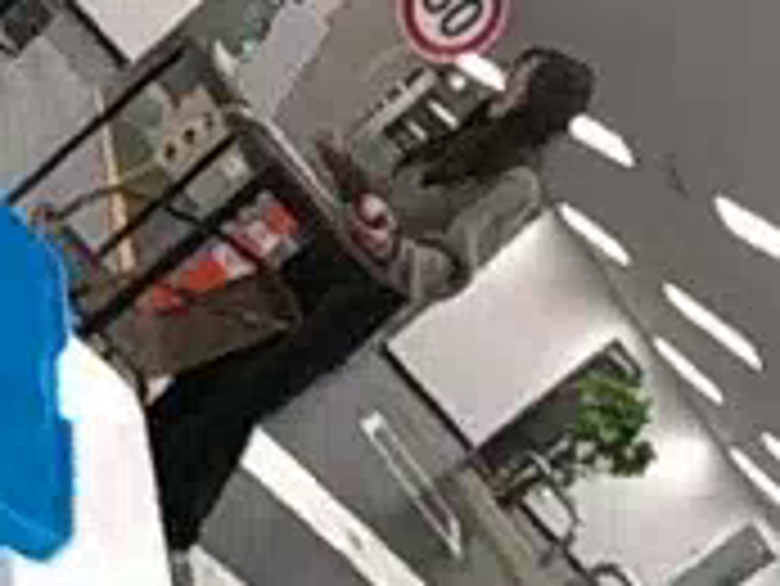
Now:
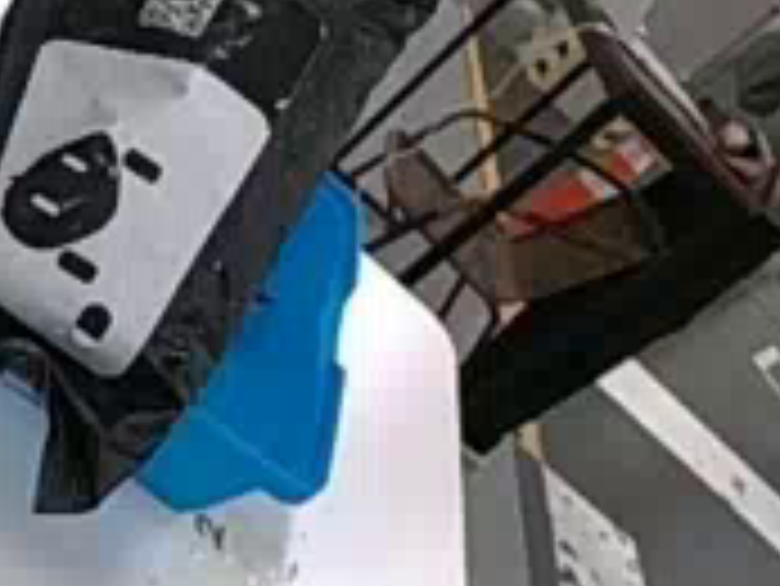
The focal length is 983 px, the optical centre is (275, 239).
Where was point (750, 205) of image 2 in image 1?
[376, 274]
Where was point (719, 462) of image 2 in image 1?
[338, 521]
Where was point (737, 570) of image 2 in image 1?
out of view
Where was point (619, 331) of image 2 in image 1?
[263, 398]
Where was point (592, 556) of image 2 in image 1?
out of view
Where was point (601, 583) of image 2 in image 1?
out of view
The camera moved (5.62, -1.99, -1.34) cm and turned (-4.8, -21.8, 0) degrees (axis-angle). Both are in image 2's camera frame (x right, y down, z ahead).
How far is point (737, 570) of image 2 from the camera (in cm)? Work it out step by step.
In image 1: out of view, so can't triangulate
Depth ≈ 328.5 cm
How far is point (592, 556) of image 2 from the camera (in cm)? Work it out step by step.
In image 1: out of view, so can't triangulate
Depth ≈ 260.9 cm
